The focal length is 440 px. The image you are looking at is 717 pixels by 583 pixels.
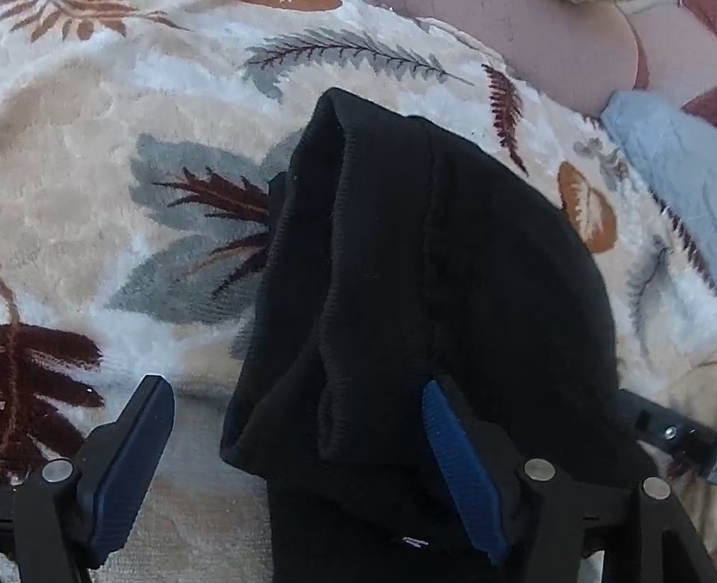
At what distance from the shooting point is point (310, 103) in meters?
0.241

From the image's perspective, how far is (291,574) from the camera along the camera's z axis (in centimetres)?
10.8

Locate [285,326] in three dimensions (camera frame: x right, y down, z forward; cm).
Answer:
(-2.2, 1.0, 12.7)

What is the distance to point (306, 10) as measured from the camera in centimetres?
31.3

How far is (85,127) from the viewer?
150 millimetres

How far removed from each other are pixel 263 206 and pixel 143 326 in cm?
7.9

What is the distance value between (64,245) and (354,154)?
10.5 cm

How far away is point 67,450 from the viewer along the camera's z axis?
0.319 ft

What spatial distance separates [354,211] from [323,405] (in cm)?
5.5

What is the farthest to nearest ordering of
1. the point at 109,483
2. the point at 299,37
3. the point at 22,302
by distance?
the point at 299,37, the point at 22,302, the point at 109,483

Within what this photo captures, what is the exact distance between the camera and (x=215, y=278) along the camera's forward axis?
153 mm

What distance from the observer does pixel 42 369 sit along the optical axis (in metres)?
0.103

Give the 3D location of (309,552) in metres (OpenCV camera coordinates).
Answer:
(-0.012, 0.077, 0.111)

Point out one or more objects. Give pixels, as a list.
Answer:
- pale blue cloth (689,173)

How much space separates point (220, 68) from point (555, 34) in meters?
0.528

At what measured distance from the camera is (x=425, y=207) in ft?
0.453

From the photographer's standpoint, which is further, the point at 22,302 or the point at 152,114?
the point at 152,114

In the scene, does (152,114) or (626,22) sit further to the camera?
(626,22)
